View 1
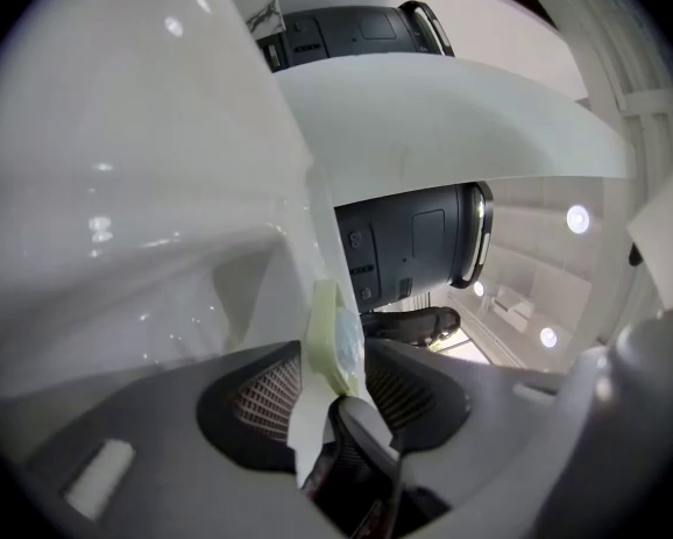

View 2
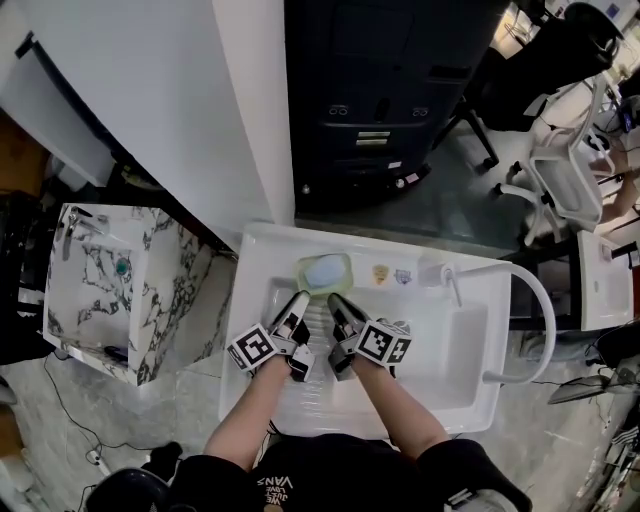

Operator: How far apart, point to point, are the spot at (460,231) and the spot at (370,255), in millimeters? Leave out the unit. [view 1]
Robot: 341
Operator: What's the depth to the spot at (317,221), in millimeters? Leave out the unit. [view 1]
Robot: 183
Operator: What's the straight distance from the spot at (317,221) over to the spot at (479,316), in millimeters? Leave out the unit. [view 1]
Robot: 7038
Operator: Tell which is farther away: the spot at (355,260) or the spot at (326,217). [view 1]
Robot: spot at (355,260)
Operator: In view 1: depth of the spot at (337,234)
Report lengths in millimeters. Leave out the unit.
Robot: 202
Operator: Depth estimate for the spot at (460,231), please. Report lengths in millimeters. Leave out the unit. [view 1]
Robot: 542
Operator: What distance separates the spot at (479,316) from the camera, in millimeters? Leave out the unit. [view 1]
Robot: 4986
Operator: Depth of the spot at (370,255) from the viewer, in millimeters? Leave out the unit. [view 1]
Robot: 565
